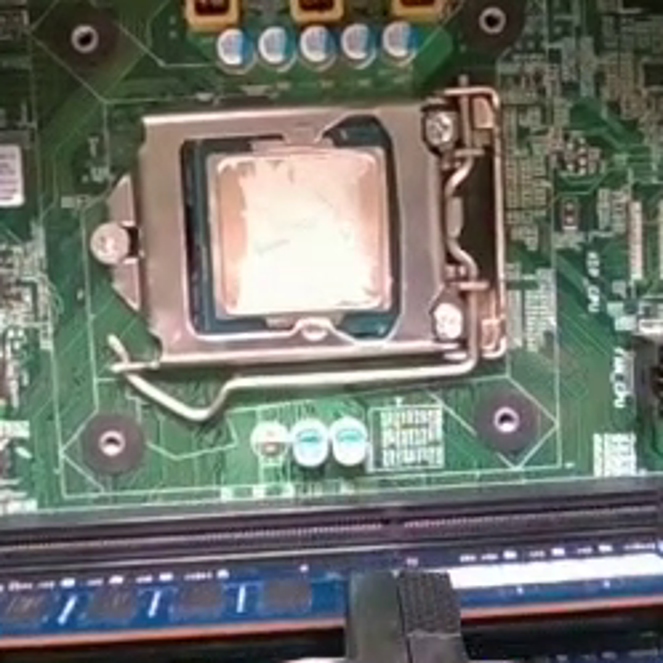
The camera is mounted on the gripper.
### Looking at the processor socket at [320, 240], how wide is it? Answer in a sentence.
The processor socket at [320, 240] measures 5 cm across.

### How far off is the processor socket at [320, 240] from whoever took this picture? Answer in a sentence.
Measured from the camera, the processor socket at [320, 240] is 19 cm away.

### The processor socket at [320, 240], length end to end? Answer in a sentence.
The length of the processor socket at [320, 240] is about 7 cm.

